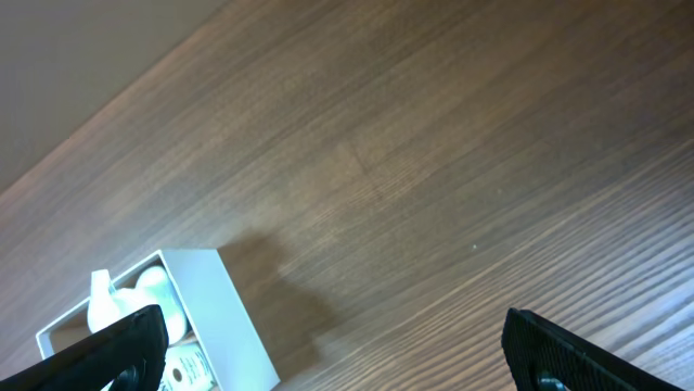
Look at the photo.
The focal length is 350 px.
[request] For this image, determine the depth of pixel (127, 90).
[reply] 54 cm
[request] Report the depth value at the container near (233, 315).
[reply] 42 cm
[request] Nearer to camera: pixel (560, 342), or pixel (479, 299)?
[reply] pixel (560, 342)
